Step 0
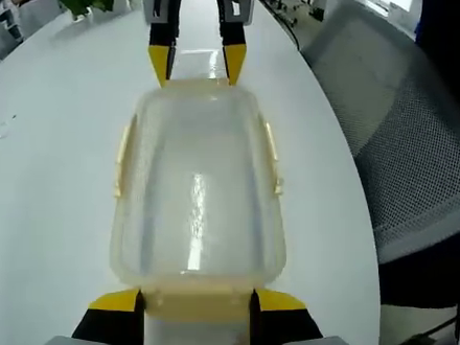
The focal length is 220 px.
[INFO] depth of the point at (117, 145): 249 millimeters.
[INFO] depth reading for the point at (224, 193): 200 millimeters.
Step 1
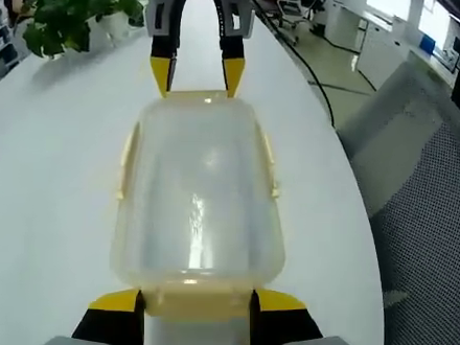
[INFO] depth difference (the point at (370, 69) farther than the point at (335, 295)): 1816 millimeters.
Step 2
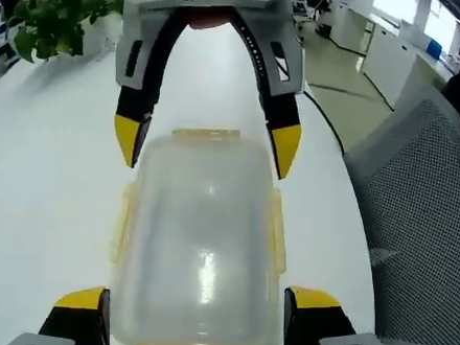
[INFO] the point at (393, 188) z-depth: 233 millimeters.
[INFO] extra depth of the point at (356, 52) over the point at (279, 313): 2413 millimeters.
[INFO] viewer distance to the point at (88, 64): 448 millimeters.
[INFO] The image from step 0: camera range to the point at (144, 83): 322 millimeters.
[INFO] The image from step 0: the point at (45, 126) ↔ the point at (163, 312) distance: 351 millimeters.
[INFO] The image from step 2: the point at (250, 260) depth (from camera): 200 millimeters.
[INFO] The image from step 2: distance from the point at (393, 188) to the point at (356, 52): 3469 millimeters.
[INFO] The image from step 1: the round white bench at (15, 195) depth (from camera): 217 millimeters.
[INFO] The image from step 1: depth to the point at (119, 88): 372 millimeters.
